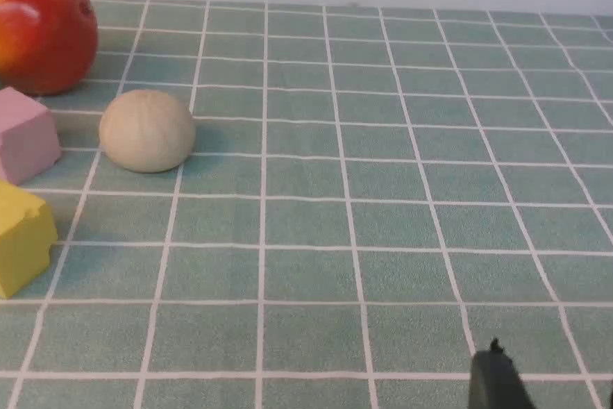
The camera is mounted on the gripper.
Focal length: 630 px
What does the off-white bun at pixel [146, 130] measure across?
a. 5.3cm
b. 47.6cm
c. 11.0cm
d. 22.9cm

a

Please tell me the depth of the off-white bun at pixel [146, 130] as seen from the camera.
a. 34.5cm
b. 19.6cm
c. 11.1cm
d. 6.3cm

a

